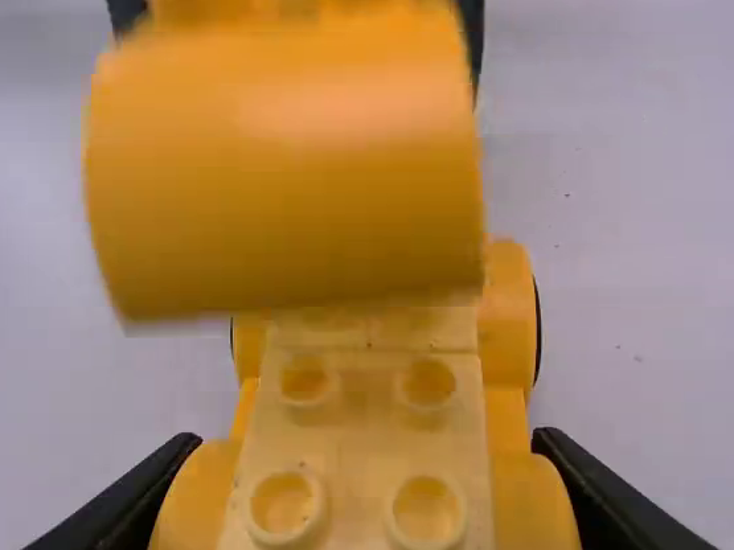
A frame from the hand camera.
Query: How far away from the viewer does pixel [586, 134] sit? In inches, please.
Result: ~7.3 inches
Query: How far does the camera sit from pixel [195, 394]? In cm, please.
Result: ~11.9 centimeters
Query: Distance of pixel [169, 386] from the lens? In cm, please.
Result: ~12.1 centimeters
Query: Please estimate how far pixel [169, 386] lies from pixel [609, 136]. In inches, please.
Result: ~6.5 inches
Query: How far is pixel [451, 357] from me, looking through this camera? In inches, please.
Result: ~2.9 inches
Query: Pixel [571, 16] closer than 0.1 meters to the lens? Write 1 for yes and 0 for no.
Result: 0
